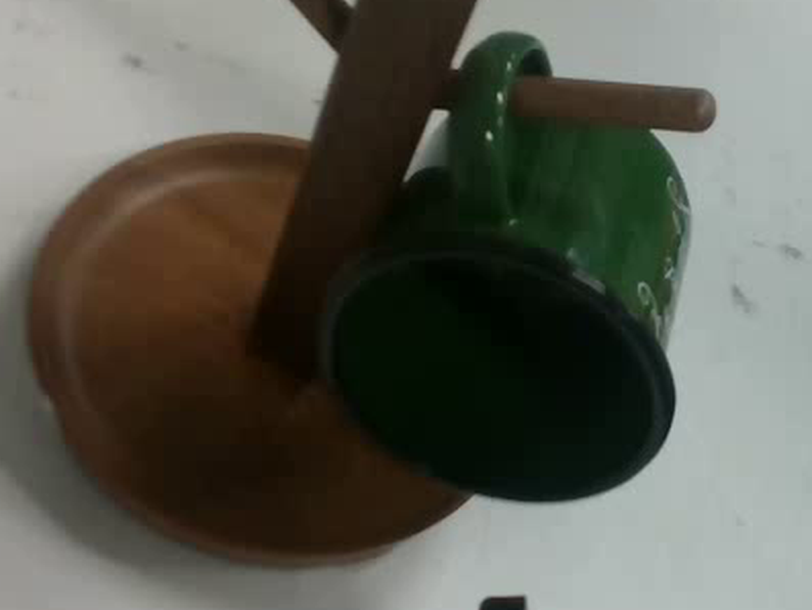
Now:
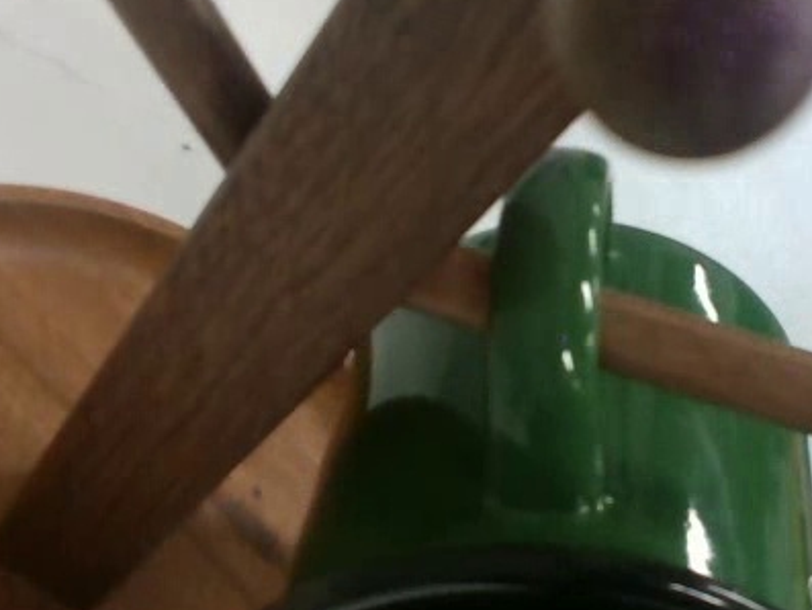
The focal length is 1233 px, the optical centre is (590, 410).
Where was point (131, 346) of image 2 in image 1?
[310, 166]
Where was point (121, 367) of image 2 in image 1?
[306, 181]
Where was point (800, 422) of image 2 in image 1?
[646, 120]
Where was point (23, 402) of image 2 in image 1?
[248, 264]
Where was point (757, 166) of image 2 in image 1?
[741, 46]
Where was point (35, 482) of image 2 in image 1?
[269, 281]
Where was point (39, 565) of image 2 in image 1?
[278, 347]
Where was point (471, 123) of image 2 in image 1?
out of view
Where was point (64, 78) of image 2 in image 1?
[230, 68]
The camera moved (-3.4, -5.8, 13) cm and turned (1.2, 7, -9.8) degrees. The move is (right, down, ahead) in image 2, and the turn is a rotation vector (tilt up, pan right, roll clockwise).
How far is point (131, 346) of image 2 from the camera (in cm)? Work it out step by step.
In image 1: (310, 166)
Lens distortion: small
With the camera's turn undone = (310, 166) rotated by (-1.2, -7, 9.8) degrees = (194, 126)
Parallax in y = 126 - 346 = -220 px
Pixels from centre = 126 - 410 = -284 px
Depth = (focal length * move down - pixels from centre * move ahead) / parallax = (1233 * (-5.8) - (-284) * 13) / (-220) = (-7151.4 - (-3692)) / (-220) = -3459.4 / (-220) = 15.7 cm
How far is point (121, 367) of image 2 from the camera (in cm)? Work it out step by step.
In image 1: (306, 181)
Lens distortion: small
With the camera's turn undone = (306, 181) rotated by (-1.2, -7, 9.8) degrees = (187, 141)
Parallax in y = 141 - 367 = -226 px
Pixels from centre = 141 - 410 = -269 px
Depth = (focal length * move down - pixels from centre * move ahead) / parallax = (1233 * (-5.8) - (-269) * 13) / (-226) = (-7151.4 - (-3497)) / (-226) = -3654.4 / (-226) = 16.2 cm
